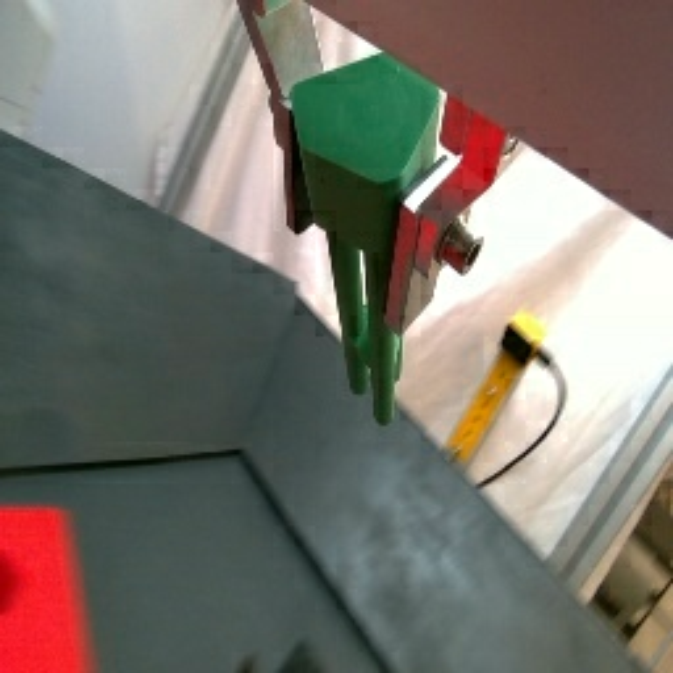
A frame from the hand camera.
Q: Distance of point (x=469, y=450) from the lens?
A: 595 millimetres.
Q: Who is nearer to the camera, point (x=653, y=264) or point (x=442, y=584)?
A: Point (x=442, y=584).
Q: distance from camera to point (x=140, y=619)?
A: 306 millimetres.
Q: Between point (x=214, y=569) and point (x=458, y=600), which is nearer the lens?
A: Point (x=214, y=569).
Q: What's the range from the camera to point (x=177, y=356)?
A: 462 millimetres.
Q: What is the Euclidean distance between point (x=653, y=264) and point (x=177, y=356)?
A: 612 millimetres.
